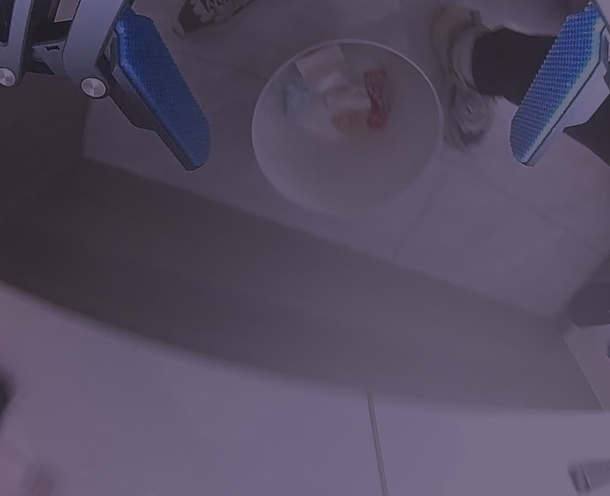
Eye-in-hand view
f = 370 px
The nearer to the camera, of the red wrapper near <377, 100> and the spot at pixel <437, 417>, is the spot at pixel <437, 417>.
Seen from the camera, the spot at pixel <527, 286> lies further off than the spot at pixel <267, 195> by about 6.5 inches.
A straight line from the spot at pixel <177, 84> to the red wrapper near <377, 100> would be 22.6 inches long.
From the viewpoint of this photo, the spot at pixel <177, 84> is 3.6 inches away.
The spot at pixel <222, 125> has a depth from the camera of 26.7 inches.
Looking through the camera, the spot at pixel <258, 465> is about 5.8 inches away.
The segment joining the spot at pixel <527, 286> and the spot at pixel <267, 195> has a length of 30.8 inches.
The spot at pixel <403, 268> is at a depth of 34.2 inches.
